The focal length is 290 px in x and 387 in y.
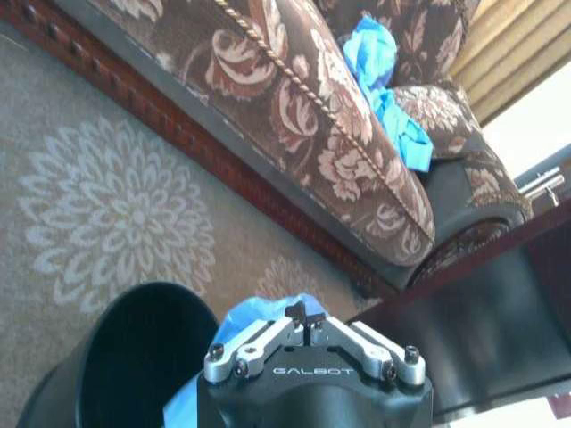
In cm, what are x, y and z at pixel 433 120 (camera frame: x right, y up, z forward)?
(58.3, 29.7, 117.3)

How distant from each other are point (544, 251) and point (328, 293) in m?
0.820

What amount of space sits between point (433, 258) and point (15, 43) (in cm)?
142.6

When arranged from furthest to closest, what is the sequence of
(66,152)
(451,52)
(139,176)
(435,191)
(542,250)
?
(451,52)
(435,191)
(139,176)
(66,152)
(542,250)

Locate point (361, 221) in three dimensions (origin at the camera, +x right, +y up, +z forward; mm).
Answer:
(231, -7, 924)

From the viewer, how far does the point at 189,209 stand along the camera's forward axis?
2.817 feet

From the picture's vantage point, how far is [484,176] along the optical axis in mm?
1154

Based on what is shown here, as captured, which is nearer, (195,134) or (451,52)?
(195,134)

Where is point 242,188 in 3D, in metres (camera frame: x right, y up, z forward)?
(-0.146, 0.070, 0.905)

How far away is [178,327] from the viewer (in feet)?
1.674

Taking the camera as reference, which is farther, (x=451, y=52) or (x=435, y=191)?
(x=451, y=52)

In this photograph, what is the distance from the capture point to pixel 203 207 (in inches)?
35.60

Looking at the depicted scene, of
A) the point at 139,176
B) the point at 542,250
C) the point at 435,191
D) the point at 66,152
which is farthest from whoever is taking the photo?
the point at 435,191

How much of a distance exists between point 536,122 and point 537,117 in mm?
55

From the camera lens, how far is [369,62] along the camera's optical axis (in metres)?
1.046

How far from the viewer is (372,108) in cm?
100.1

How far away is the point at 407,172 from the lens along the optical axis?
998mm

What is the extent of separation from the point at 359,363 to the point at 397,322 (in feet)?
1.952

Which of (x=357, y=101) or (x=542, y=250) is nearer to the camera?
(x=542, y=250)

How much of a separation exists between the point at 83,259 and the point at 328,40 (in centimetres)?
77.2

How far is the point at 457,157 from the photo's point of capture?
118.4cm

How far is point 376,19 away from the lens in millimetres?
1186

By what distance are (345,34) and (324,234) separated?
23.96 inches
